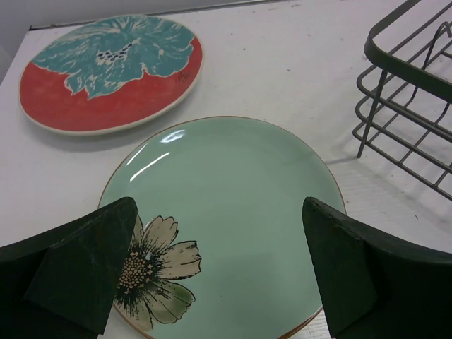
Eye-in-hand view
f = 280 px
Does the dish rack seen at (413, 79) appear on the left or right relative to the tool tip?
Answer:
right
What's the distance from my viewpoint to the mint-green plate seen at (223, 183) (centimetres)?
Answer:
24.8
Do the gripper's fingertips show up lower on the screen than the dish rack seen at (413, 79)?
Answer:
yes
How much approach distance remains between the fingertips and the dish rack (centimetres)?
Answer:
6.1
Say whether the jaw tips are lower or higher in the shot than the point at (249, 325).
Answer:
higher
